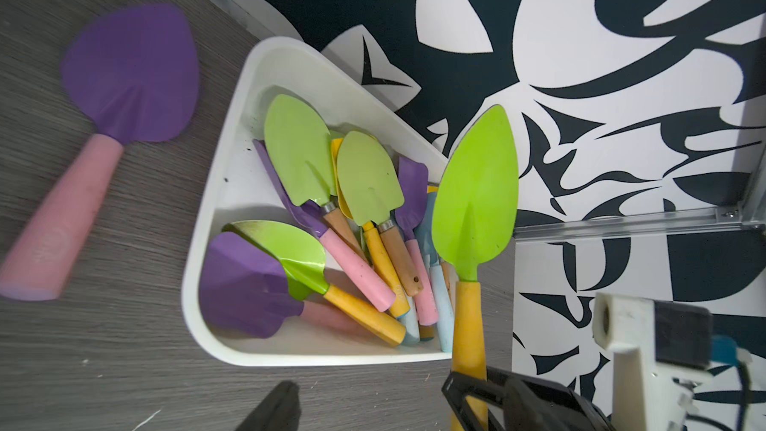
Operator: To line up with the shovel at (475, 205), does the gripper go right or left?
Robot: right
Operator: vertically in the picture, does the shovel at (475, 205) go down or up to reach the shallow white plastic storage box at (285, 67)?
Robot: up
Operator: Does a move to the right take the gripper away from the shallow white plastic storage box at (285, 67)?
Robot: yes
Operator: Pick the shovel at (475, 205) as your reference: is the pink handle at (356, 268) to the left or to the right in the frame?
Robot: left
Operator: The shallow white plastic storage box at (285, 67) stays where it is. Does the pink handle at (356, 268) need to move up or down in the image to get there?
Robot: up
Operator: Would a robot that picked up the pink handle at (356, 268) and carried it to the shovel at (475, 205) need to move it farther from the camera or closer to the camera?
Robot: closer
